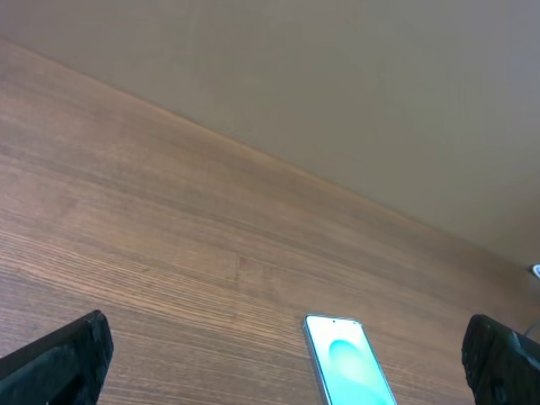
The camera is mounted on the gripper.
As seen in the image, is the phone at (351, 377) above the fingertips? no
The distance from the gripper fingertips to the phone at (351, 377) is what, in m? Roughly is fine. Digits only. 0.26
